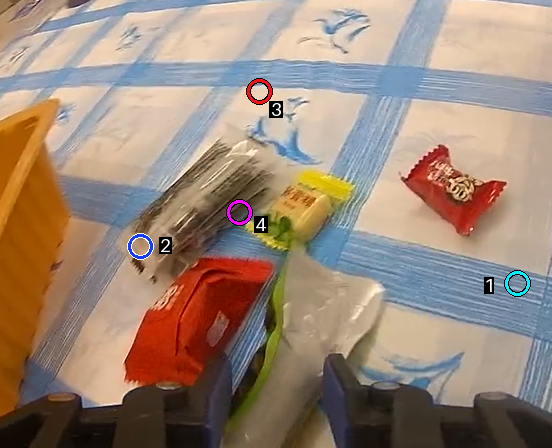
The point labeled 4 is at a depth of 0.235 m.
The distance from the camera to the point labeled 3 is 0.301 m.
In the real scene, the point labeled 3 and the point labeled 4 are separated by 0.102 m, point to point.
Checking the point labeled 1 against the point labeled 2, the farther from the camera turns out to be the point labeled 2.
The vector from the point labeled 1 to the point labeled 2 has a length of 0.169 m.
